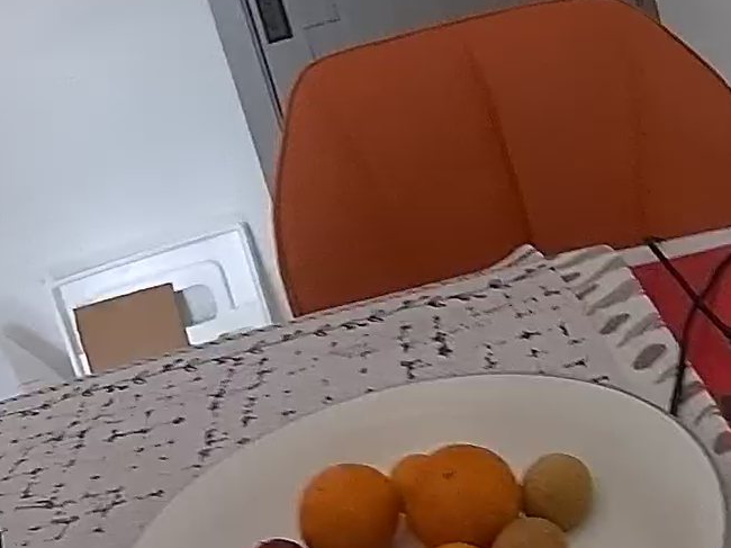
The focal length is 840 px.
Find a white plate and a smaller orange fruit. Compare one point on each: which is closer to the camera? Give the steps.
White plate: at (657, 521), depth ≈ 25.5 cm
Smaller orange fruit: at (351, 506), depth ≈ 29.6 cm
Compare the depths: 25.5 < 29.6
Closer to the camera: white plate
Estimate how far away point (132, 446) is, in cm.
45.9
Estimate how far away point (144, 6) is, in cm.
156.6
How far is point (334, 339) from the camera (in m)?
0.517
